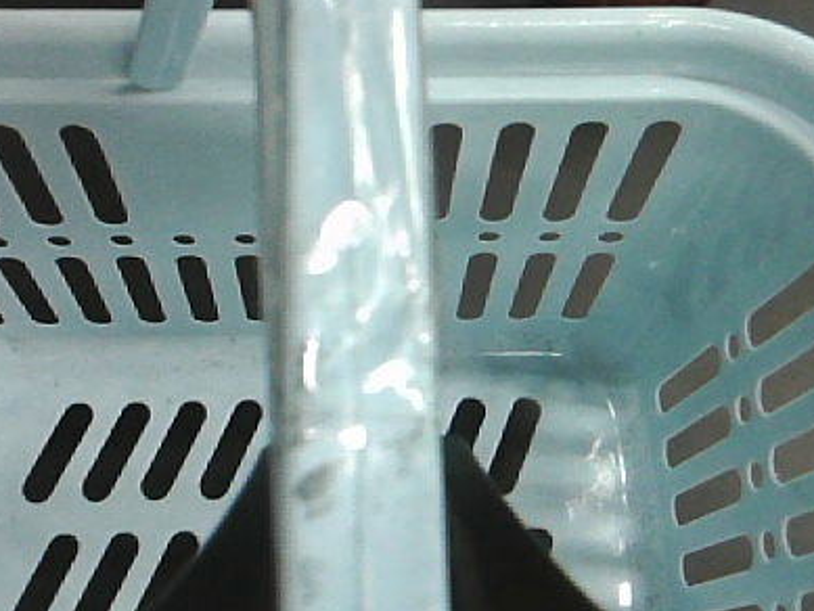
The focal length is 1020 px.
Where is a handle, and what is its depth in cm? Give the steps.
Pixel: (350, 212)
Edges: (264, 298), (431, 291)
Apparent size = √((431 - 264)² + (298 - 291)²) = 167 px
True size ≈ 1.4 cm
Distance = focal length · true size / apparent size = 1020 · 1.4 / 167 = 8.6 cm
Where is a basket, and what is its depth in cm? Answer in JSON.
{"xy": [766, 44], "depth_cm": 21.8}
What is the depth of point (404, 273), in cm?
8.7
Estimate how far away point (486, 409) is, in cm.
33.4
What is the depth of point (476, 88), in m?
0.224
